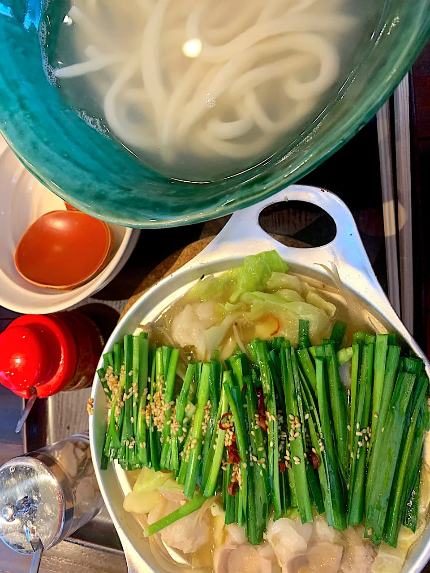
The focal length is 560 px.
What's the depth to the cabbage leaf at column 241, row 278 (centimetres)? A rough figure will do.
About 31 cm.
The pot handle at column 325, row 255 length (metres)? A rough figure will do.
About 0.07 m.
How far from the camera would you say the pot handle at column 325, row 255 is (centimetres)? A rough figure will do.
About 30 cm.
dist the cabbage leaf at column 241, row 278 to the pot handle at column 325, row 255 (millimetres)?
About 48 mm.
